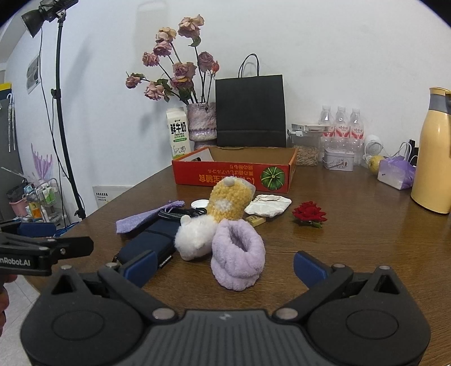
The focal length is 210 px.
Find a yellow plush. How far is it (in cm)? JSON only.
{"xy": [230, 196], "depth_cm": 28.2}
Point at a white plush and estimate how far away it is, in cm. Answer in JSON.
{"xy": [194, 234], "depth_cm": 25.9}
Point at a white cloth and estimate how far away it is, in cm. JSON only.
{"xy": [265, 205], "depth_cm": 39.5}
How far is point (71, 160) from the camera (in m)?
1.203
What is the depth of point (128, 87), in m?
0.680
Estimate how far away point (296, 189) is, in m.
0.502
